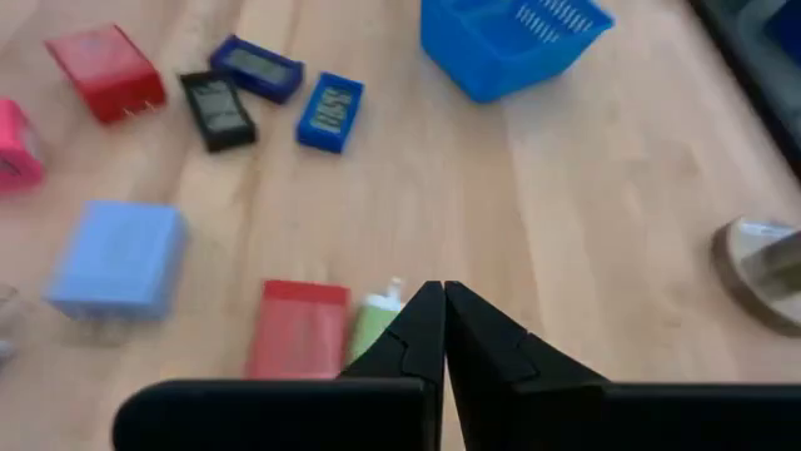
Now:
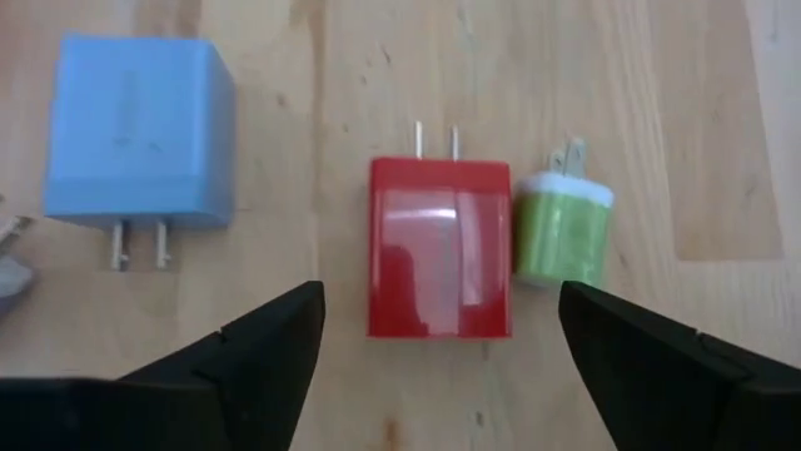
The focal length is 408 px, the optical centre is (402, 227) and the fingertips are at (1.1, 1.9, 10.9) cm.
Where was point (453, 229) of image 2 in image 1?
[307, 324]
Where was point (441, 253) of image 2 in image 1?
[297, 337]
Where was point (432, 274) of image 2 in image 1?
[290, 350]
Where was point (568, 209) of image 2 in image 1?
[382, 316]
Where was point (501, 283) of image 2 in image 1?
[333, 358]
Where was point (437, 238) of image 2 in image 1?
[296, 328]
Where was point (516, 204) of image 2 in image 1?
[356, 315]
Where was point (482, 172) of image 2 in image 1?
[331, 292]
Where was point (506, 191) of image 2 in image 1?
[343, 303]
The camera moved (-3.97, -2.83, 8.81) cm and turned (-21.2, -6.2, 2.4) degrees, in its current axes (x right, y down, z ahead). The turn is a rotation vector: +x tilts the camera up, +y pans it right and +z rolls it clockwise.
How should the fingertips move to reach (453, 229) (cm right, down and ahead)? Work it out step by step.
Same point in image 1: (307, 324)
Lens distortion: small
Without the rotation = (307, 324) rotated by (21.2, 6.2, -2.4) degrees = (355, 173)
Parallax in x = 355 - 453 = -98 px
Pixels from centre = 355 - 402 = -47 px
Depth = (focal length × move right - pixels from centre × move ahead) / parallax = (408 × (-3.97) - (-47) × 8.81) / (-98) = (-1619.76 - (-414.07)) / (-98) = -1205.69 / (-98) = 12.3 cm
Right of the camera = (x - centre x) × depth / focal length = (453 - 402) × 12.3 / 408 = 1.5 cm
Down from the camera = (y - centre y) × depth / focal length = (229 - 227) × 12.3 / 408 = 0.1 cm
From the fingertips = (right, down, depth) - fingertips = (1.5, 0.1, 12.3) - (1.1, 1.9, 10.9) = (0.4, -1.8, 1.4) cm
Between the fingers? no
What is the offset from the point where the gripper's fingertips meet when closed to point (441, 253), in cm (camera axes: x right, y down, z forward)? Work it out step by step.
Same point in image 1: (297, 337)
Lens distortion: small
Without the rotation = (297, 337) rotated by (21.2, 6.2, -2.4) degrees = (347, 186)
Parallax in x = 347 - 441 = -94 px
Pixels from centre = 347 - 402 = -55 px
Depth = (focal length × move right - pixels from centre × move ahead) / parallax = (408 × (-3.97) - (-55) × 8.81) / (-94) = (-1619.76 - (-484.55)) / (-94) = -1135.21 / (-94) = 12.1 cm
Right of the camera = (x - centre x) × depth / focal length = (441 - 402) × 12.1 / 408 = 1.2 cm
Down from the camera = (y - centre y) × depth / focal length = (253 - 227) × 12.1 / 408 = 0.8 cm
From the fingertips = (right, down, depth) - fingertips = (1.2, 0.8, 12.1) - (1.1, 1.9, 10.9) = (0.1, -1.1, 1.2) cm
Between the fingers? maybe
